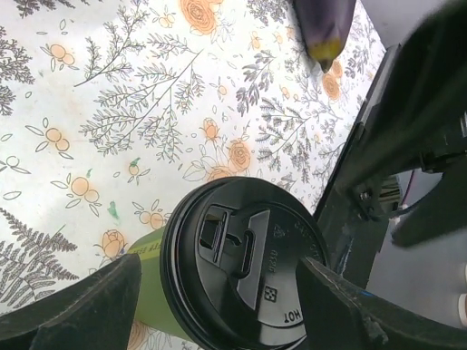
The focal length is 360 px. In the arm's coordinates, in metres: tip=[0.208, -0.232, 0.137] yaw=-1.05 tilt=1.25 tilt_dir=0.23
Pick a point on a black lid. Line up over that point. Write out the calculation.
Black lid: pixel (238, 236)
Where the gripper would land: (218, 263)
Error right in the image ≈ 0.010 m
Error up in the image ≈ 0.013 m
Image right, in the arm's axes = (cos(yaw), sin(yaw)) = (cos(-1.05), sin(-1.05)) = (0.498, -0.867)
Image up, in the arm's axes = (-sin(yaw), cos(yaw)) = (0.867, 0.498)
Move = error right × image right + error up × image up = 0.010 × (0.498, -0.867) + 0.013 × (0.867, 0.498) = (0.016, -0.002) m
New position = tip + move = (0.208, -0.232) + (0.016, -0.002) = (0.224, -0.234) m
Length of the move = √(0.016² + (-0.002)²) = 0.016 m
Lined up before moving (within 0.02 m)? 0.016 < 0.02, so yes
